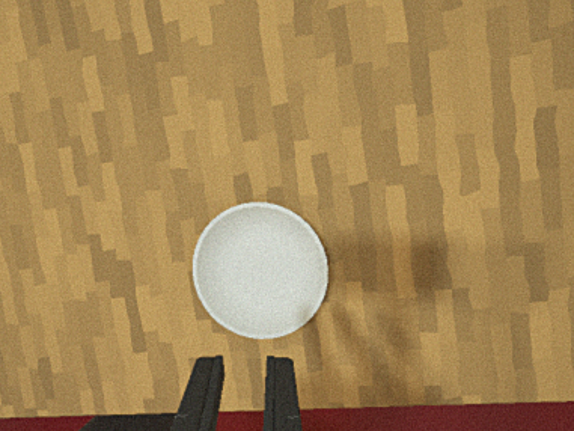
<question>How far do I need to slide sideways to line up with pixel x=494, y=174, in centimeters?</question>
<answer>right: 15.6cm</answer>
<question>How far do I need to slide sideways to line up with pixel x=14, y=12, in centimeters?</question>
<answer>left: 20.9cm</answer>
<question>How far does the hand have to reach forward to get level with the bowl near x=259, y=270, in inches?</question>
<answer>5.9in</answer>
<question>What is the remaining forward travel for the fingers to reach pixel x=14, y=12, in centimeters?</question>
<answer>26.2cm</answer>
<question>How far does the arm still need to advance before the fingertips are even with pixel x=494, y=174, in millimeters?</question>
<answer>158mm</answer>
